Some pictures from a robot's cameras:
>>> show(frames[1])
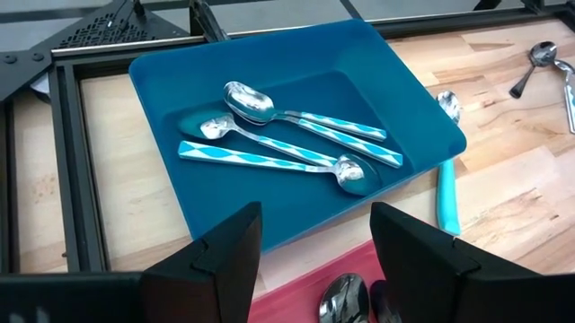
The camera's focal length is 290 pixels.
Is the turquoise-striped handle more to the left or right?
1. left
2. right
2
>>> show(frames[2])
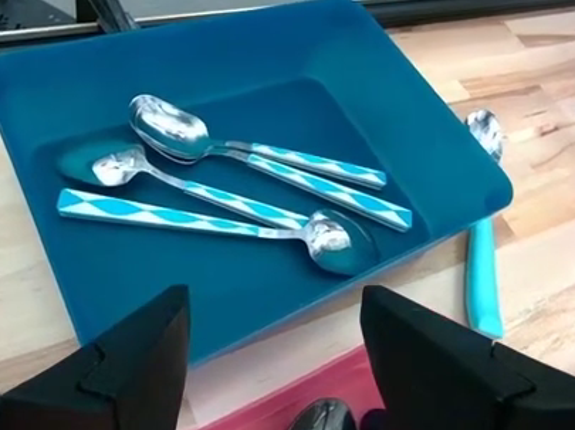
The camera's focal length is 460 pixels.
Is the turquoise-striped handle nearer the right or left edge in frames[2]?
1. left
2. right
2
